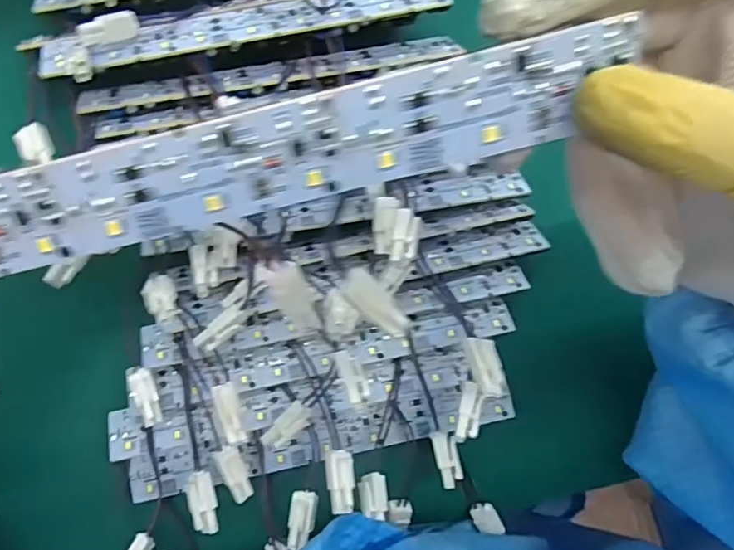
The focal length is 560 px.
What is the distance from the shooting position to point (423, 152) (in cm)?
13.1

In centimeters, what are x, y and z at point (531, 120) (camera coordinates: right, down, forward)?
(3.5, -3.5, 13.2)

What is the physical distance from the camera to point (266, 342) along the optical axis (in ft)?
0.89

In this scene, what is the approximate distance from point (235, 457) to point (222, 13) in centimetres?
21.0

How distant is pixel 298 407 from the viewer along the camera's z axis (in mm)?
262

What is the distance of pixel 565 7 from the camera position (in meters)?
0.12

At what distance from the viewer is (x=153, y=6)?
266mm

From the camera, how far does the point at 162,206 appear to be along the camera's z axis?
0.12m

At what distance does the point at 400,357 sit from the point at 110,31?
0.21 meters

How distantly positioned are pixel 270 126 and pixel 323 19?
6.61 inches

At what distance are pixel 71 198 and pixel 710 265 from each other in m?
0.17

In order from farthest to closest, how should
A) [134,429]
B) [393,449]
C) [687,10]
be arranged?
[393,449], [134,429], [687,10]

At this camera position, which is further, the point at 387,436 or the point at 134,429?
the point at 387,436

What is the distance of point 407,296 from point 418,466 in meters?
0.09

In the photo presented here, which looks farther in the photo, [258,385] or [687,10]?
[258,385]

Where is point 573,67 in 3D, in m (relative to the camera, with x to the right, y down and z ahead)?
(0.043, -0.045, 0.128)

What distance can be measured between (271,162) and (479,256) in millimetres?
187

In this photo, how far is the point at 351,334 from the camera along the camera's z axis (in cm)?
28.6

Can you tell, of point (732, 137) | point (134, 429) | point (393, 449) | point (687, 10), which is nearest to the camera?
point (732, 137)

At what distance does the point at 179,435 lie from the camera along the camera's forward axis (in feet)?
0.86

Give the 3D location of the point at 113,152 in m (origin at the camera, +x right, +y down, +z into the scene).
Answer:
(-0.055, -0.027, 0.113)

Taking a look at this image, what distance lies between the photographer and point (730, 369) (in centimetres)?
18.9

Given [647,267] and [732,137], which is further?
[647,267]
